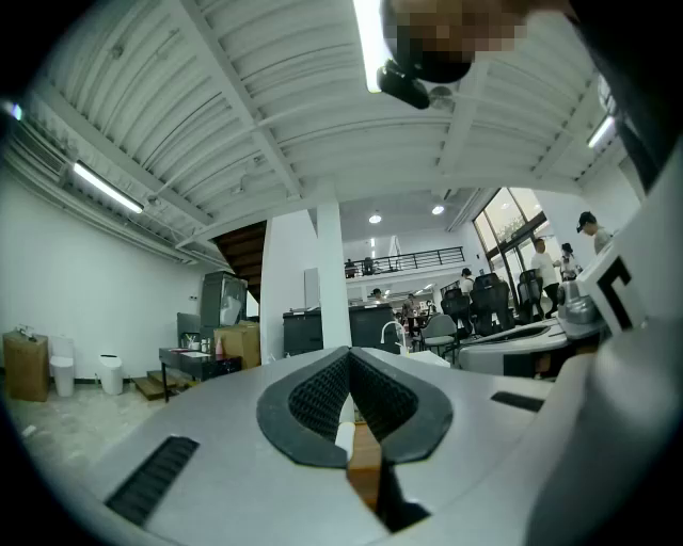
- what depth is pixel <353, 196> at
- approximately 1.88 metres
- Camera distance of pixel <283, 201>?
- approximately 1.86 metres
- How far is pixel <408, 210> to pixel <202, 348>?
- approximately 6.81 metres
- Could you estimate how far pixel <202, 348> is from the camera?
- approximately 1.44 metres
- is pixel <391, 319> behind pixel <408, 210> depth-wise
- no
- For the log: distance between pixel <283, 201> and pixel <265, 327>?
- approximately 1.54 metres
